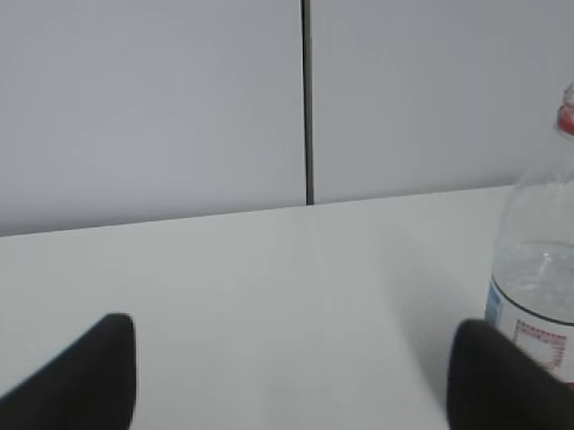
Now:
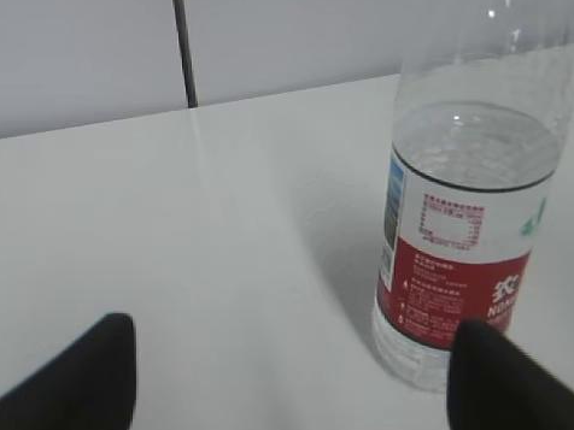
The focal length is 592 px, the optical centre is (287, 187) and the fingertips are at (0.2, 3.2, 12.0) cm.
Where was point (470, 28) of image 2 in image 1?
[560, 192]
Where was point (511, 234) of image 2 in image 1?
out of view
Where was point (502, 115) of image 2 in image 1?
out of view
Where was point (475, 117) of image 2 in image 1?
[562, 256]
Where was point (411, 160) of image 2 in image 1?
[507, 291]
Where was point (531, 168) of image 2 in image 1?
out of view
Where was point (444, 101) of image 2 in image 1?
[537, 240]
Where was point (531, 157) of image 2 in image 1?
out of view
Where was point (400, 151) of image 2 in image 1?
[498, 281]
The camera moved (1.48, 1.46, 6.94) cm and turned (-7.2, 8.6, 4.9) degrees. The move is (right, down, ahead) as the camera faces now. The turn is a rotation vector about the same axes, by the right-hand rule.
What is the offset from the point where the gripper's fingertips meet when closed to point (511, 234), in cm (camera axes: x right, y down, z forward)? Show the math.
In image 1: out of view, so can't triangulate
Depth ≈ 21.9 cm
Right of the camera = (x − centre x) × depth ÷ focal length = (511 − 287) × 21.9 ÷ 592 = 8.3 cm
Down from the camera = (y − centre y) × depth ÷ focal length = (234 − 187) × 21.9 ÷ 592 = 1.7 cm
From the fingertips = (right, down, depth) − fingertips = (8.3, 1.7, 21.9) − (0.2, 3.2, 12.0) = (8.1, -1.5, 9.9) cm
If I closed now, would that point be between the fingertips? no
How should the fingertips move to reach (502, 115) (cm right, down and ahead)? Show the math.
In image 1: out of view, so can't triangulate
Depth ≈ 20.0 cm
Right of the camera = (x − centre x) × depth ÷ focal length = (502 − 287) × 20.0 ÷ 592 = 7.3 cm
Down from the camera = (y − centre y) × depth ÷ focal length = (115 − 187) × 20.0 ÷ 592 = -2.4 cm
From the fingertips = (right, down, depth) − fingertips = (7.3, -2.4, 20.0) − (0.2, 3.2, 12.0) = (7.1, -5.6, 8.0) cm
If I closed now, would that point be between the fingertips? no
